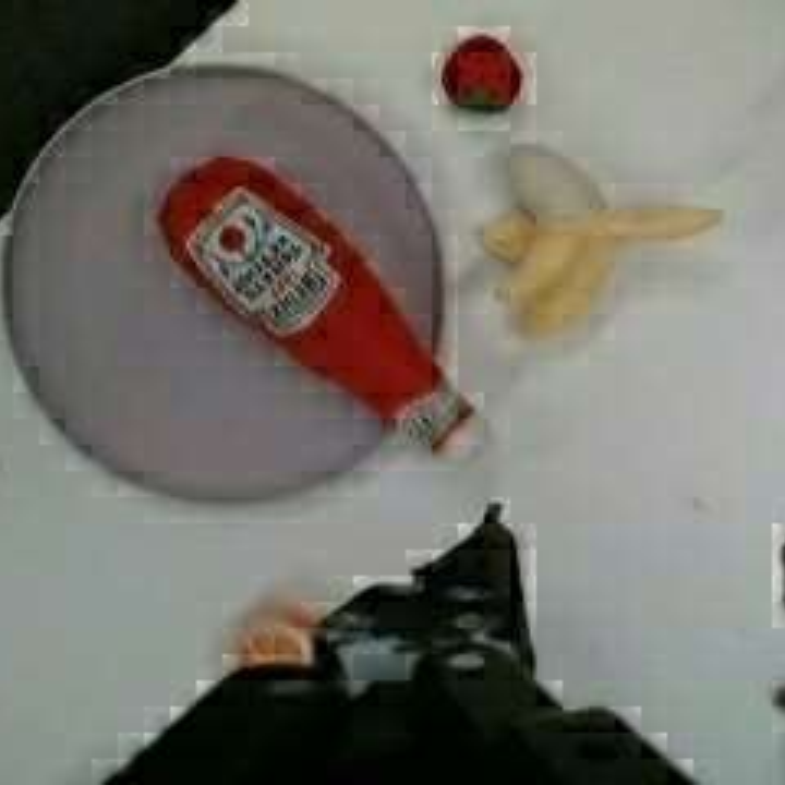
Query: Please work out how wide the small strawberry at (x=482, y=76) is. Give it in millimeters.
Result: approximately 43 mm
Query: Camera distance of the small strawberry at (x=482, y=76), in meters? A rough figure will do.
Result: approximately 0.58 m
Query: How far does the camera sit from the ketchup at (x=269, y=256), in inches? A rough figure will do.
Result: approximately 20 in
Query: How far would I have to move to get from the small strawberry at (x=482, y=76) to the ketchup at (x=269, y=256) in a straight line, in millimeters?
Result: approximately 167 mm
